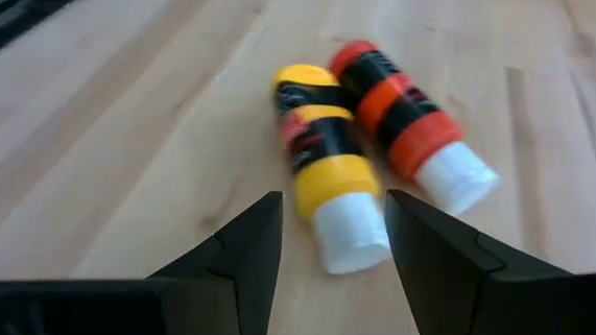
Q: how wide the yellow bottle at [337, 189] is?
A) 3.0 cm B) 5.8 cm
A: A
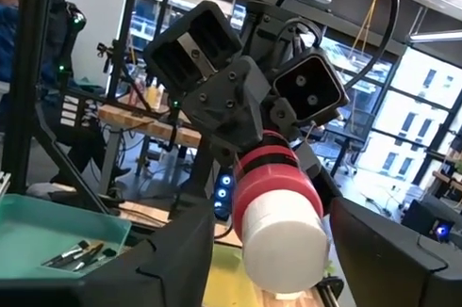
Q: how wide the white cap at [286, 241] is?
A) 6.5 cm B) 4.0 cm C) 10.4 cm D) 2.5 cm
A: D
